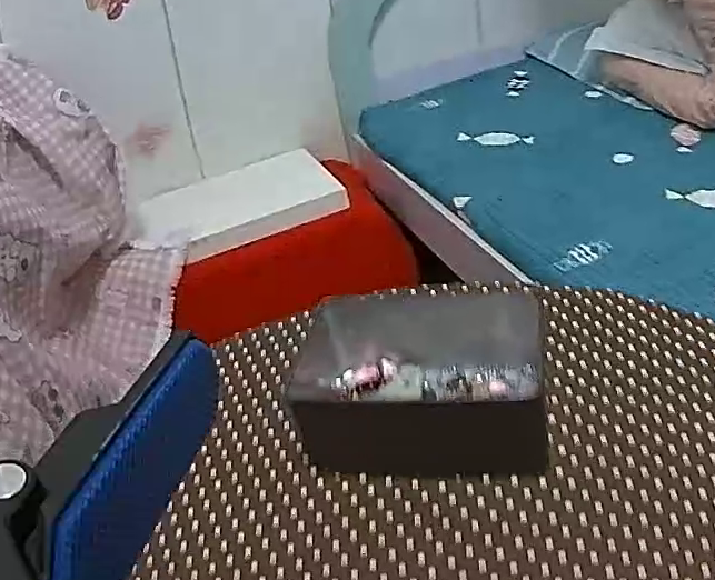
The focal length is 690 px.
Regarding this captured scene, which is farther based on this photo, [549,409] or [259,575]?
[549,409]

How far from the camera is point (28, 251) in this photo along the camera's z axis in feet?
3.31

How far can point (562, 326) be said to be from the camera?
0.48 m

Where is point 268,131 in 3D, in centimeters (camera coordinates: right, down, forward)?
(-22.3, -37.8, 164.4)

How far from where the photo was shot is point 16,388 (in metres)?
0.86

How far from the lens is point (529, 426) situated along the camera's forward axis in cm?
35.7

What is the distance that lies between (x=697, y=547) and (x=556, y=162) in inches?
42.17

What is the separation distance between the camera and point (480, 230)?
1.18 meters

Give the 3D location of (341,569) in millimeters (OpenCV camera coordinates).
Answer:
(-14, 155, 358)

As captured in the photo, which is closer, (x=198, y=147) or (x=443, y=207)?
(x=443, y=207)

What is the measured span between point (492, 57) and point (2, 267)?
1.35 m

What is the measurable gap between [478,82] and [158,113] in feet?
2.65

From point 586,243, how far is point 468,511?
2.505ft

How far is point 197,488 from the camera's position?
42.5 centimetres

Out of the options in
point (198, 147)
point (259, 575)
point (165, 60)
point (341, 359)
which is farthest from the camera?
point (198, 147)

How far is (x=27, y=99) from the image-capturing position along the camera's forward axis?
3.775ft

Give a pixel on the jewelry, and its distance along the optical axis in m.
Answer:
(420, 380), 0.454 m

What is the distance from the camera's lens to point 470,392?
17.32 inches
